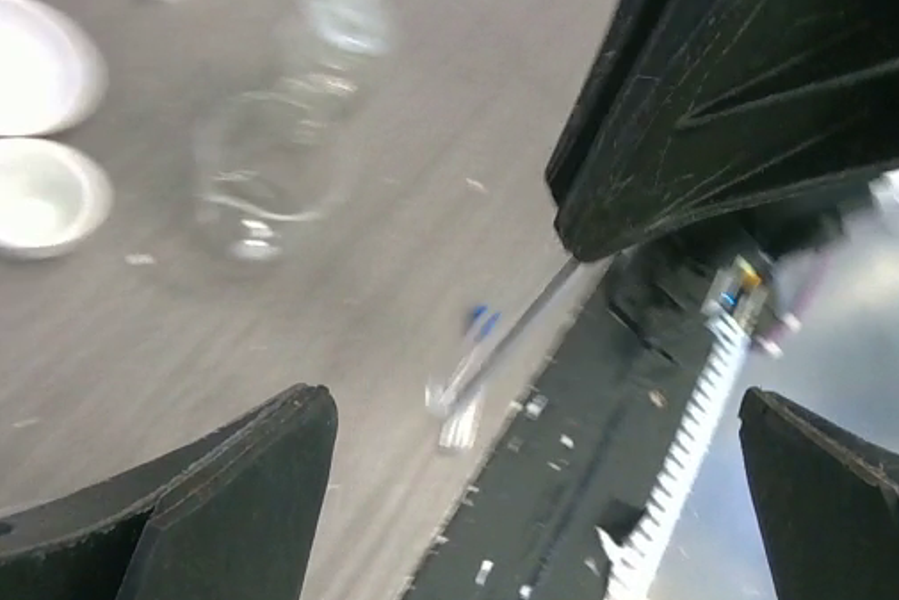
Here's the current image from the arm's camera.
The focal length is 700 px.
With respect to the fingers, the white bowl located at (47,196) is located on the left.
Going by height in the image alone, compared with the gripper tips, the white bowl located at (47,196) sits higher.
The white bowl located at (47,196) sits 27.9 centimeters from the camera.
